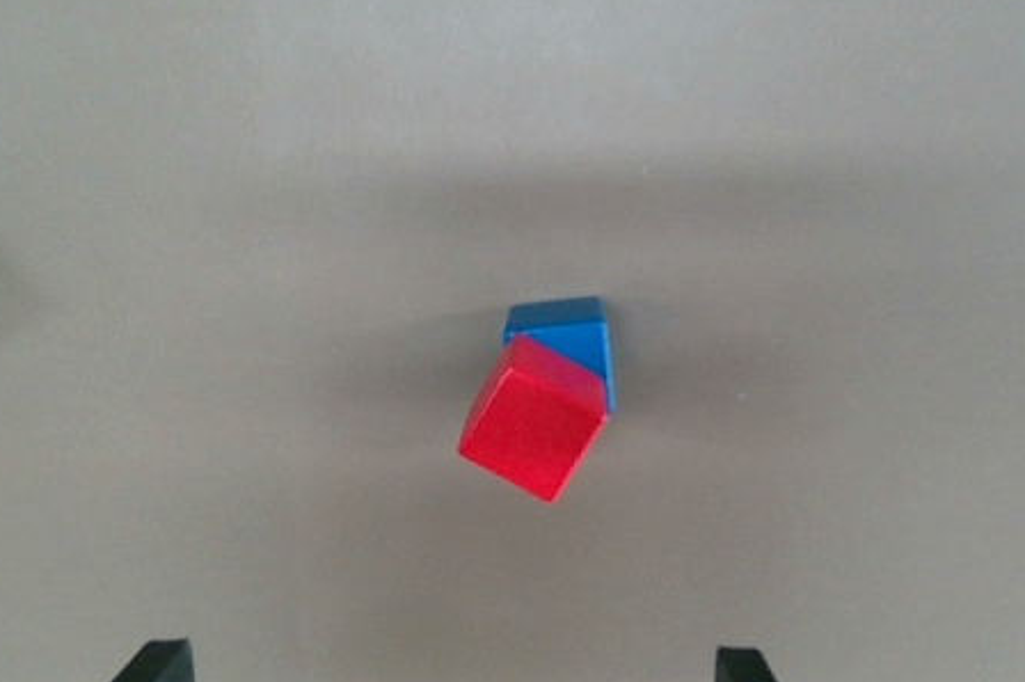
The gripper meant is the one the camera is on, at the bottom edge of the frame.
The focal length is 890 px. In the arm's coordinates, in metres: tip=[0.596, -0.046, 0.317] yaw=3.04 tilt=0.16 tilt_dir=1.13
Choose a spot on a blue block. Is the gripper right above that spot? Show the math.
Blue block: at (573, 326)
Where the gripper would land: (523, 310)
Gap right in the image ≈ 0.024 m
Gap up in the image ≈ -0.003 m
Image right, in the arm's axes = (cos(yaw), sin(yaw)) = (cos(3.04), sin(3.04)) = (-0.995, 0.101)
Image up, in the arm's axes = (-sin(yaw), cos(yaw)) = (-0.101, -0.995)
Move = gap right * image right + gap up * image up = 0.024 * (-0.995, 0.101) + (-0.003) * (-0.101, -0.995) = (-0.024, 0.005) m
Goal = tip + move = (0.596, -0.046) + (-0.024, 0.005) = (0.572, -0.041) m
Length of the move = sqrt((-0.024)^2 + 0.005^2) = 0.025 m
Lined up (within 0.02 m)? 0.025 >= 0.02, so no
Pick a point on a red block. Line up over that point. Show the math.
Red block: at (538, 417)
Where the gripper would land: (523, 310)
Gap right in the image ≈ 0.009 m
Gap up in the image ≈ -0.032 m
Image right, in the arm's axes = (cos(yaw), sin(yaw)) = (cos(3.04), sin(3.04)) = (-0.995, 0.101)
Image up, in the arm's axes = (-sin(yaw), cos(yaw)) = (-0.101, -0.995)
Move = gap right * image right + gap up * image up = 0.009 * (-0.995, 0.101) + (-0.032) * (-0.101, -0.995) = (-0.006, 0.033) m
Goal = tip + move = (0.596, -0.046) + (-0.006, 0.033) = (0.590, -0.013) m
Length of the move = sqrt((-0.006)^2 + 0.033^2) = 0.034 m
Lined up before moving (within 0.02 m)? 0.034 >= 0.02, so no
